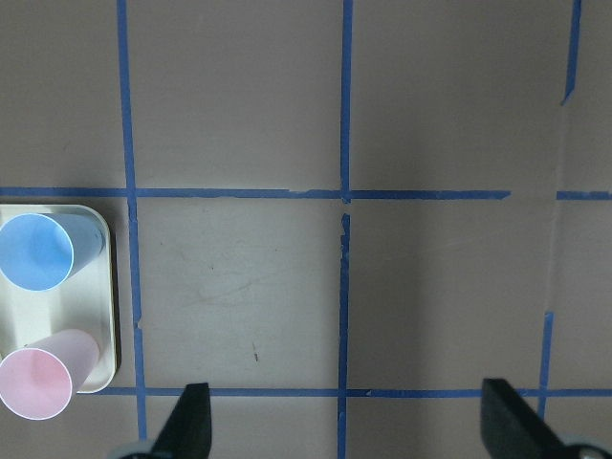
lens-to-spot at pixel (329, 404) distance (cm)	53
the spot at pixel (152, 357) depth value (cm)	53
the spot at pixel (549, 20) depth (from camera) (cm)	47
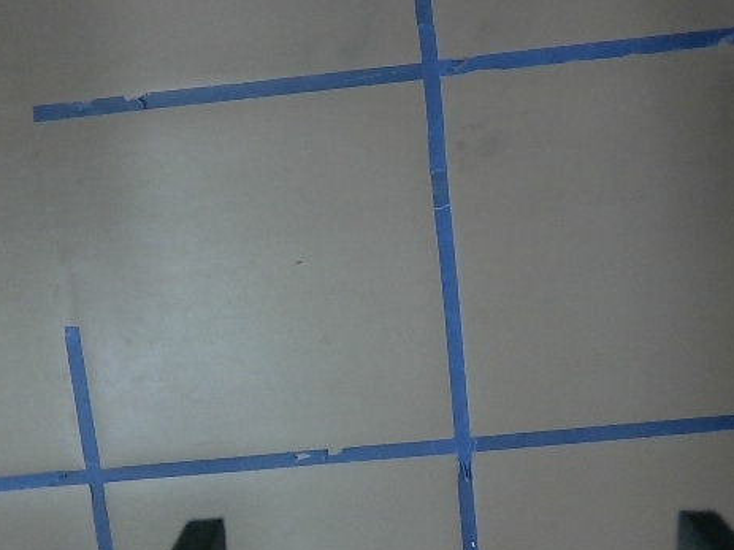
lens-to-spot at pixel (340, 222) distance (cm)	47
the spot at pixel (397, 359) depth value (cm)	48
the spot at pixel (217, 137) depth (from camera) (cm)	46
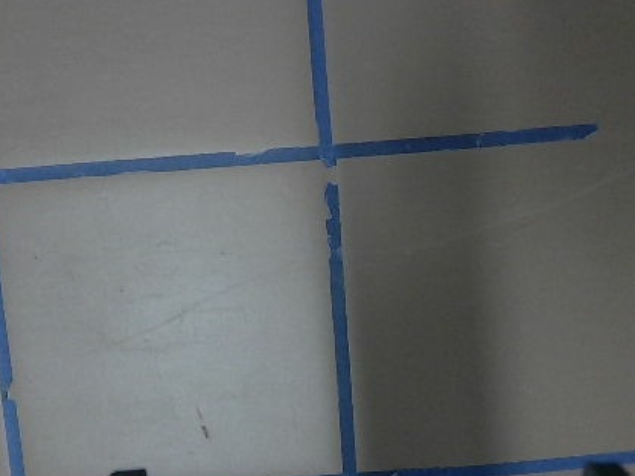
lens-to-spot at pixel (404, 352) distance (cm)	51
the spot at pixel (442, 140) depth value (cm)	49
the spot at pixel (456, 453) depth (from camera) (cm)	52
